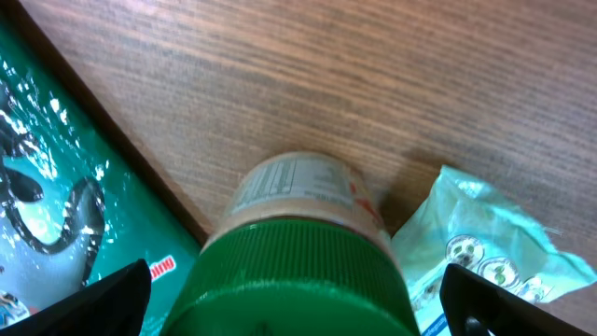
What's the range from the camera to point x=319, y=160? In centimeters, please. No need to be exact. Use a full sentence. From the viewpoint of this photo, point x=319, y=160 is 13 cm away.
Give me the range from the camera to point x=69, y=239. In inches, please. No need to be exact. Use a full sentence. The depth of point x=69, y=239 is 5 in.
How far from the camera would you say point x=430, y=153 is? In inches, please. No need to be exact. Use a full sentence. The range from the camera to point x=430, y=153 is 5 in.
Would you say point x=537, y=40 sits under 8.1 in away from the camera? Yes.
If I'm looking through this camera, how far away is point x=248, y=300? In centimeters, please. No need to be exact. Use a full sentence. The distance from the camera to point x=248, y=300 is 6 cm.
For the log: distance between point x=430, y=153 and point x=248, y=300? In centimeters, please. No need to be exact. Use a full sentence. The distance from point x=430, y=153 to point x=248, y=300 is 11 cm.
